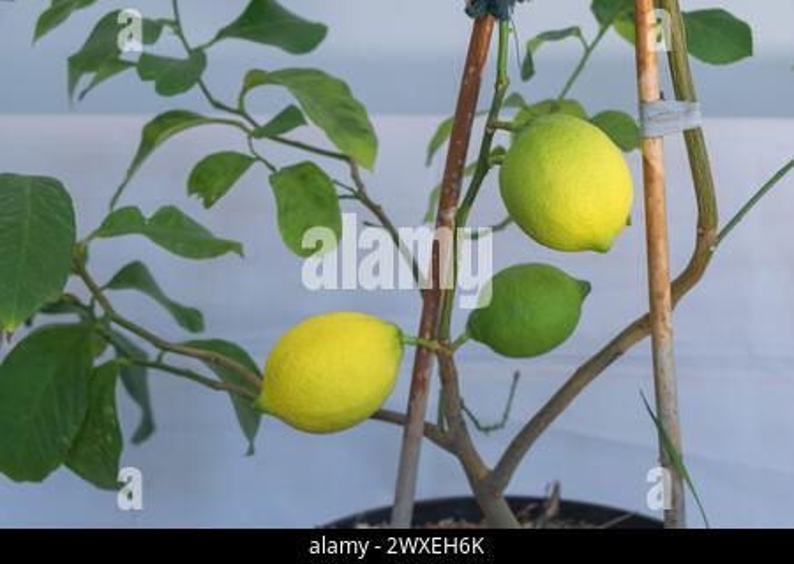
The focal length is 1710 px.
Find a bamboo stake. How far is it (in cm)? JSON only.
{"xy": [438, 270], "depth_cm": 89.5}
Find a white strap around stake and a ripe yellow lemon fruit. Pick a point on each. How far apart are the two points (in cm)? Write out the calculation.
White strap around stake: pixel (669, 117), depth: about 81.0 cm
Ripe yellow lemon fruit: pixel (330, 372), depth: about 84.3 cm
Gap in the image plane: about 20.4 cm
Depth gap = 84.3 - 81.0 = 3.3 cm
Total distance = sqrt(gap in the image plane^2 + depth gap^2) = sqrt(20.4^2 + 3.3^2) = 20.7 cm
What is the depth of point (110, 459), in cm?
104.4
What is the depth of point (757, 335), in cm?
134.1
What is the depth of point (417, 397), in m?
0.922
